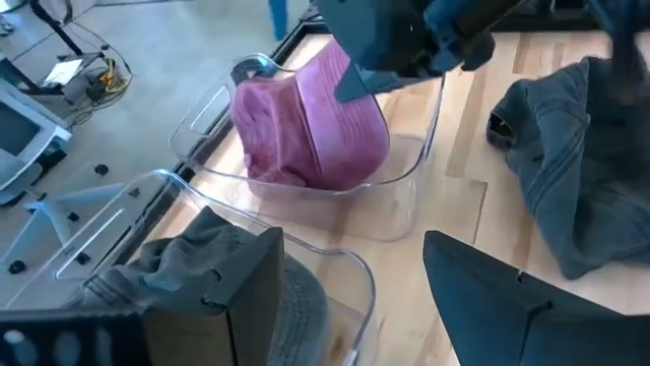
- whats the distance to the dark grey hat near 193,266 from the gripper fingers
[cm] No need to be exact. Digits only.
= 19
